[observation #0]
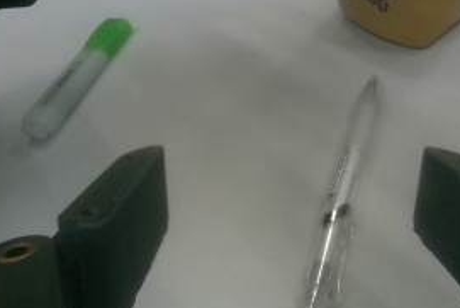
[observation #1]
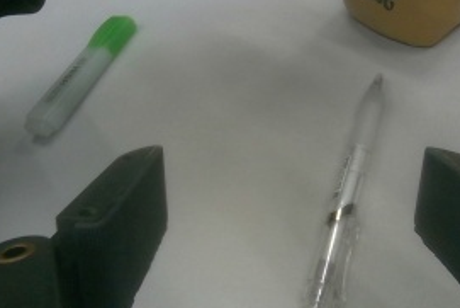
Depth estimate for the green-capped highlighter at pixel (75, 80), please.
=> ~0.266 m.
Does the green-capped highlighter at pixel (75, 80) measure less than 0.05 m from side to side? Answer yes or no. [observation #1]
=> Yes.
